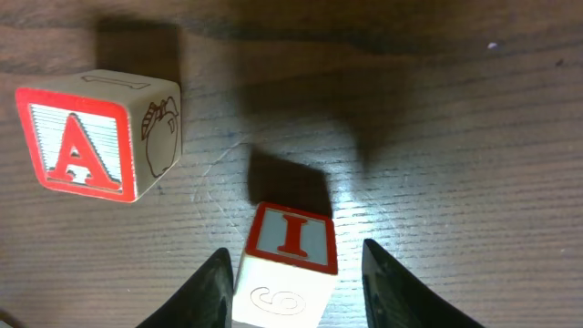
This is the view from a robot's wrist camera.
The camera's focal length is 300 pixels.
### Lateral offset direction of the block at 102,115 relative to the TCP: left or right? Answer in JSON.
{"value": "left"}

